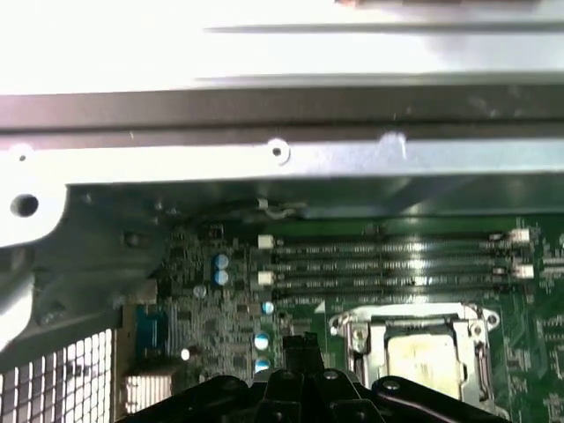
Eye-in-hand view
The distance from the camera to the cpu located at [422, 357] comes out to 198 mm.
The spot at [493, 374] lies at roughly 205 mm from the camera.
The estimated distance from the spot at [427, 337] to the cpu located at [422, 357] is 11 mm.
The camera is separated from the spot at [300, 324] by 207 mm.
